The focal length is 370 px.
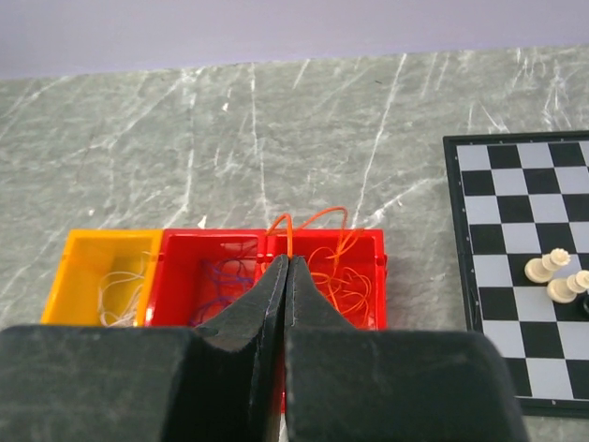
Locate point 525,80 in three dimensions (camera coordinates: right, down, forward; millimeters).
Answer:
(323, -197, 500)

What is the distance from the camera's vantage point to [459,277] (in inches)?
16.29

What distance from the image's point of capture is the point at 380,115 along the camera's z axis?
517 mm

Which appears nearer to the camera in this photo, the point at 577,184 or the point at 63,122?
the point at 577,184

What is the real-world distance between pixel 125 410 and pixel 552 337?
43.5cm

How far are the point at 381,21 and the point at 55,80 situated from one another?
1.891 feet

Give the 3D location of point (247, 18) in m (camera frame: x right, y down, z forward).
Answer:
(-0.068, -0.295, 0.531)

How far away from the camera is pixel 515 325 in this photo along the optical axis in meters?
0.366

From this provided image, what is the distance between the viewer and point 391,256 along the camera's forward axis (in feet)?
1.434

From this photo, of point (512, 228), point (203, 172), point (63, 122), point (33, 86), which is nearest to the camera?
point (512, 228)

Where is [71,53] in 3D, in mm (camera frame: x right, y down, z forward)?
(-381, -286, 630)

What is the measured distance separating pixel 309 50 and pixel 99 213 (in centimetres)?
40.0

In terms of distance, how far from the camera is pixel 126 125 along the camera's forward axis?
1.949ft

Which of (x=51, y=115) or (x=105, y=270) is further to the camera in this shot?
(x=51, y=115)

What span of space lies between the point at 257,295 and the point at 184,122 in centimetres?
53.1

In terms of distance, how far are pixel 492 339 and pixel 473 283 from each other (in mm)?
59

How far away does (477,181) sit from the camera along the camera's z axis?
17.07 inches

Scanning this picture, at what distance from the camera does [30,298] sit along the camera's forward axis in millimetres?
501

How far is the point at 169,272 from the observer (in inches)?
16.02

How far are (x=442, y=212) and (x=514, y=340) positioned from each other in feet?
0.530

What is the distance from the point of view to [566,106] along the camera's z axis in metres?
0.475

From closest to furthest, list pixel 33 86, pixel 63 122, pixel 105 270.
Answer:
pixel 105 270 → pixel 63 122 → pixel 33 86

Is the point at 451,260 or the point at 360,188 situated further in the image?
the point at 360,188
